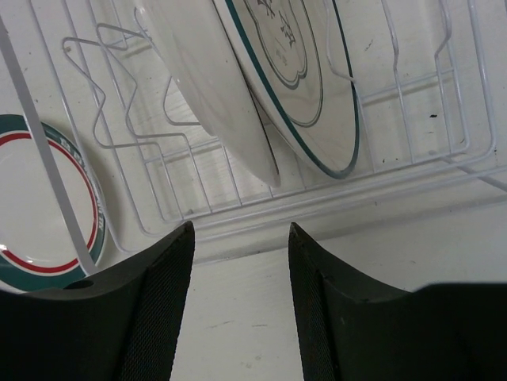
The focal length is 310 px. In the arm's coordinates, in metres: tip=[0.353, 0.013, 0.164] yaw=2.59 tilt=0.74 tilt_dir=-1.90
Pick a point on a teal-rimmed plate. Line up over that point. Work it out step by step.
Teal-rimmed plate: pixel (305, 71)
Where the gripper would land: (279, 186)
Gap right in the picture: about 0.025 m
Gap up in the picture: about 0.086 m
Picture right, in the arm's axes = (cos(yaw), sin(yaw)) = (cos(2.59), sin(2.59)) = (-0.852, 0.524)
Picture up, in the arm's axes = (-sin(yaw), cos(yaw)) = (-0.524, -0.852)
Move = gap right * picture right + gap up * picture up = 0.025 * (-0.852, 0.524) + 0.086 * (-0.524, -0.852) = (-0.066, -0.060) m
Goal = tip + move = (0.353, 0.013) + (-0.066, -0.060) = (0.287, -0.047) m
Distance to move = sqrt((-0.066)^2 + (-0.060)^2) = 0.089 m
Lined up before moving (within 0.02 m)? 0.089 >= 0.02, so no
